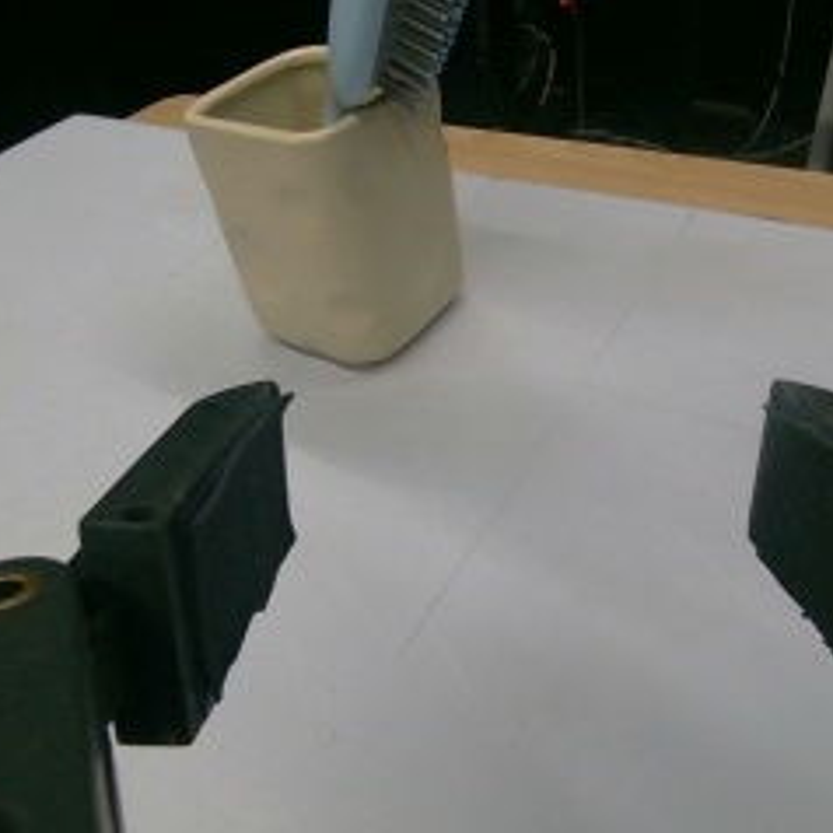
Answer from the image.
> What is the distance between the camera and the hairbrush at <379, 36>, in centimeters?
Roughly 23.9 centimeters.
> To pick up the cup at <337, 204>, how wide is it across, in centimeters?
Roughly 9.6 centimeters.
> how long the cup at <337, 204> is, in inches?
Roughly 5.4 inches.
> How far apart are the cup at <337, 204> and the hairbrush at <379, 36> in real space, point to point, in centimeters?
Roughly 5.9 centimeters.
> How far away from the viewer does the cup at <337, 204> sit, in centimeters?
Roughly 27.4 centimeters.
